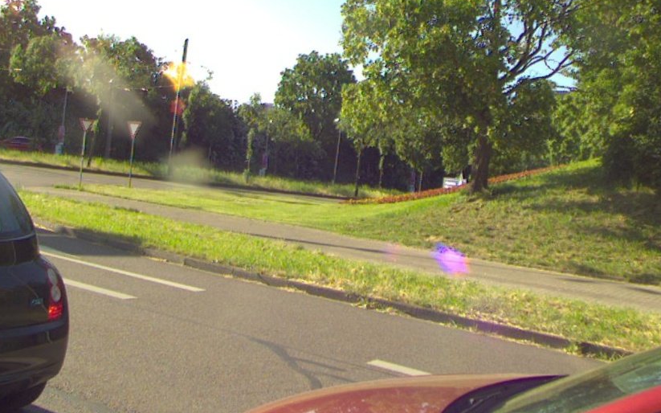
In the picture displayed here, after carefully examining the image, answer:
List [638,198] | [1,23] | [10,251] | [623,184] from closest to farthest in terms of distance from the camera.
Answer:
[10,251] < [638,198] < [623,184] < [1,23]

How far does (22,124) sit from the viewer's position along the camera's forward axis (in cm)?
7220

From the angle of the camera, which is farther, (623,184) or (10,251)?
(623,184)

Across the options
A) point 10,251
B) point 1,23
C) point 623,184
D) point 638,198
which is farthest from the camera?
point 1,23

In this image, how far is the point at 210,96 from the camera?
62.0 metres

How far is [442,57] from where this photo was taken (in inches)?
773

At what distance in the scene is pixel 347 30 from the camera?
73.5ft

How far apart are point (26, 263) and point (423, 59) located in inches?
765

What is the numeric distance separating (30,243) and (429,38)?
1646 cm

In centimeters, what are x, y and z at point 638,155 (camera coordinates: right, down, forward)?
(825, -134, 2189)

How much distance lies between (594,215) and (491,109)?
12.1ft

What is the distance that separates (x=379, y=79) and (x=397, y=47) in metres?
1.07

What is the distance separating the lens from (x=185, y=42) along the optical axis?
159 ft

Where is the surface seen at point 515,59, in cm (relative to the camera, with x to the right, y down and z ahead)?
(477, -369, 2094)

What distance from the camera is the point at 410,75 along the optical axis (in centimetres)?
2125

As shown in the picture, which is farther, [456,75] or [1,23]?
[1,23]

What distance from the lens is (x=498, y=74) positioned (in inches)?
862

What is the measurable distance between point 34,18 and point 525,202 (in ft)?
209

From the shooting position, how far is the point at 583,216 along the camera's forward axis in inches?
819

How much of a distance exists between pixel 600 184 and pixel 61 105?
62.8m

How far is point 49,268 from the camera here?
4405mm

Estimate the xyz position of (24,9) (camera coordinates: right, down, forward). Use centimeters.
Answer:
(-3011, -1865, 7568)

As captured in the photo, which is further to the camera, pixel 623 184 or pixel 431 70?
pixel 623 184
